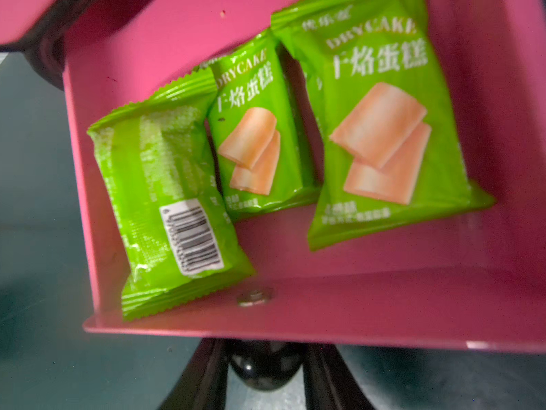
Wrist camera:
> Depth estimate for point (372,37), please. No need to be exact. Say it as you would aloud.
seven centimetres
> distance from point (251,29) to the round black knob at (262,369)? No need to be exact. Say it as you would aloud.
thirteen centimetres
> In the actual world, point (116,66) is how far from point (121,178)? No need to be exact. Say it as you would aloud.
nine centimetres
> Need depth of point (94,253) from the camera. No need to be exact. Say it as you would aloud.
ten centimetres
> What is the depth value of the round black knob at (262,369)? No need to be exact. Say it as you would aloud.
eight centimetres
